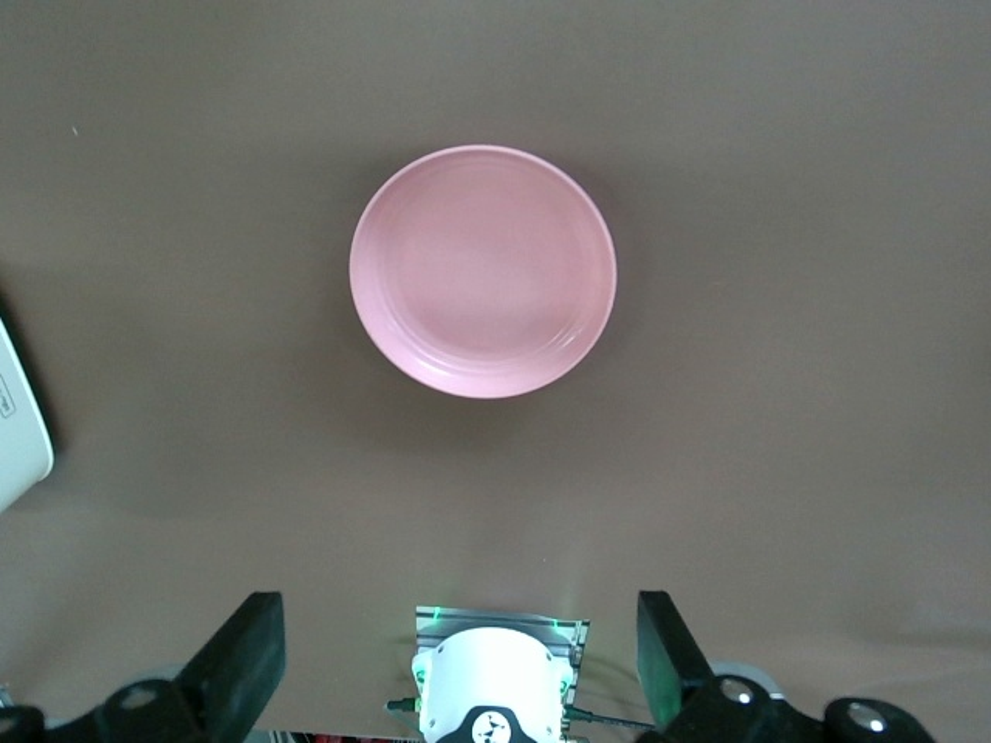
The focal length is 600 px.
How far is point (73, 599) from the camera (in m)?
0.68
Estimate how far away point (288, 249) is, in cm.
46.8
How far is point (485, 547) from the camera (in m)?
0.62
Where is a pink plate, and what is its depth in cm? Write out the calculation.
Pixel: (483, 259)
Edge pixels: (350, 271), (615, 271)
Size in the image = 615 - 350 = 265 px
Real size ≈ 19.8 cm
Depth = focal length * real size / size in the image = 600 * 19.8 / 265 = 44.8 cm
